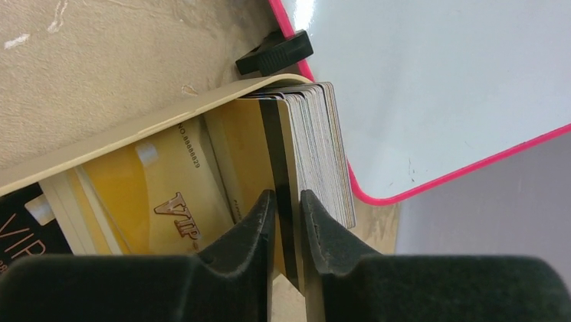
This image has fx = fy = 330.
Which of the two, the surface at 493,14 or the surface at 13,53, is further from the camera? The surface at 493,14.
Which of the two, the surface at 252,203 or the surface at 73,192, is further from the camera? The surface at 252,203.
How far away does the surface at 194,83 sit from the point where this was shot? About 17.9cm.
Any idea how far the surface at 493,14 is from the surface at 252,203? About 16.3cm.
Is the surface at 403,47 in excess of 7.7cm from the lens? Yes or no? Yes.
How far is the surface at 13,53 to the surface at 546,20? About 25.5cm.
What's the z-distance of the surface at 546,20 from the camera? About 17.7cm.
